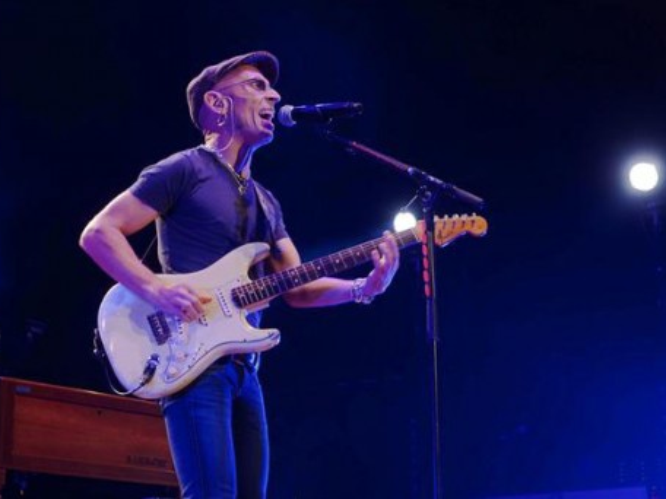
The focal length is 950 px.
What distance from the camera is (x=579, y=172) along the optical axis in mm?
10463

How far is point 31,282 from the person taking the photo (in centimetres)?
904

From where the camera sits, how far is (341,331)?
10843mm

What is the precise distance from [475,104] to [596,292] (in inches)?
101

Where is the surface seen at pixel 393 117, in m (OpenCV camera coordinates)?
(0.63, -1.38, 9.90)

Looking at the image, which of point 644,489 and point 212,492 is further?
point 644,489

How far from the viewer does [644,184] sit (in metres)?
9.35

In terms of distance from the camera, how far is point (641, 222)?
10084 millimetres

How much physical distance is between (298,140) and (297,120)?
231 inches

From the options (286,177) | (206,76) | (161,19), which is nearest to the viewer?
(206,76)

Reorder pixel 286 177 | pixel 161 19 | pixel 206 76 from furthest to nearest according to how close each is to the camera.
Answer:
pixel 286 177, pixel 161 19, pixel 206 76

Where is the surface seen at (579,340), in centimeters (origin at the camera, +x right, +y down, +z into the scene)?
(269, 100, 1029)

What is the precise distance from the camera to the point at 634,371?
9795 mm

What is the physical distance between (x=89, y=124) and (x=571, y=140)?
5002 millimetres

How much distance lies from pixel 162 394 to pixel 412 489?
7.27 metres

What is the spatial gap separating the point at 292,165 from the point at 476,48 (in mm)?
2336

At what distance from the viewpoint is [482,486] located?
941cm

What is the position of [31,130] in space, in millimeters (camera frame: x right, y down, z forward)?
(-2677, -1058, 8586)

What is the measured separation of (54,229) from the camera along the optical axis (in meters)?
9.20

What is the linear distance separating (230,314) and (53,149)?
20.7 ft

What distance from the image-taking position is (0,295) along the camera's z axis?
8.79 metres

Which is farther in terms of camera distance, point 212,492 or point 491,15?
point 491,15

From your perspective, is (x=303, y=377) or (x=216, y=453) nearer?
(x=216, y=453)
